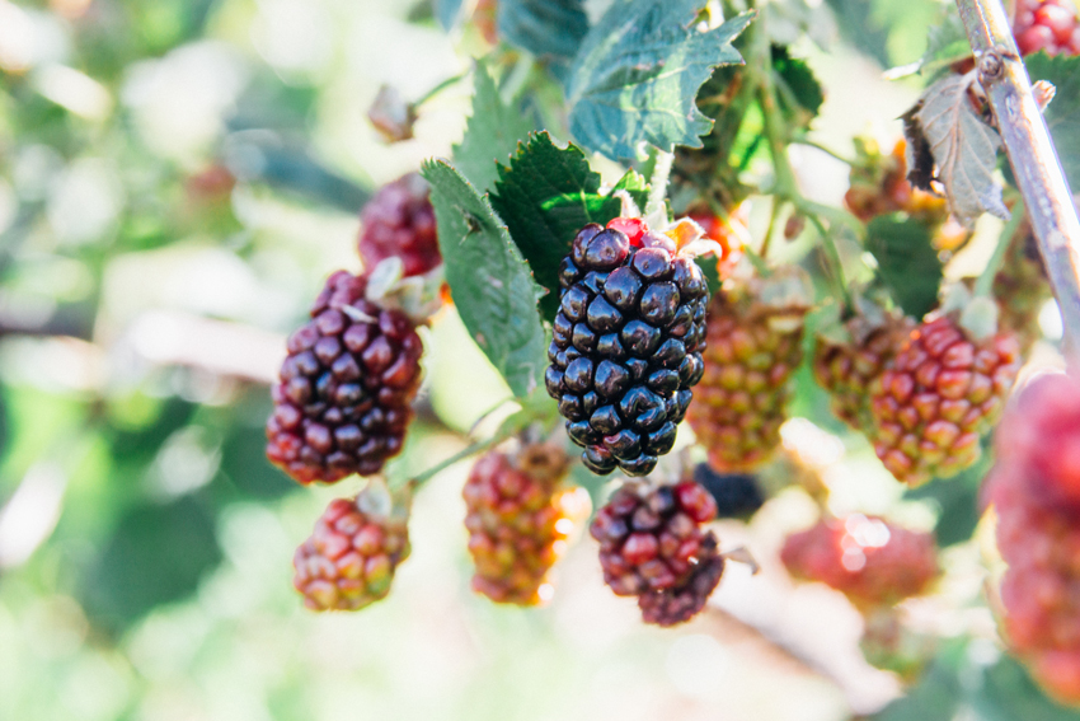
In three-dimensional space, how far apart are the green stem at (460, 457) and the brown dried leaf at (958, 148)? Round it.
approx 3 inches

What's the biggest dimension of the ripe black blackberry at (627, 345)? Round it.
1 inch, roughly.

